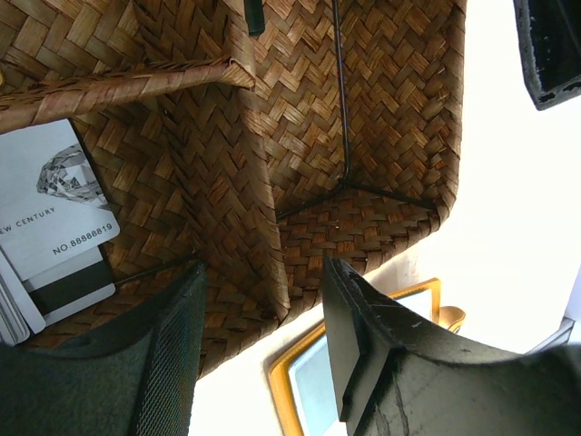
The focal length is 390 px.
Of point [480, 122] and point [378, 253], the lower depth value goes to point [378, 253].
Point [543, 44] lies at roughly 4.2 inches from the camera.
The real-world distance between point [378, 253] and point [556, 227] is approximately 19.6 inches.
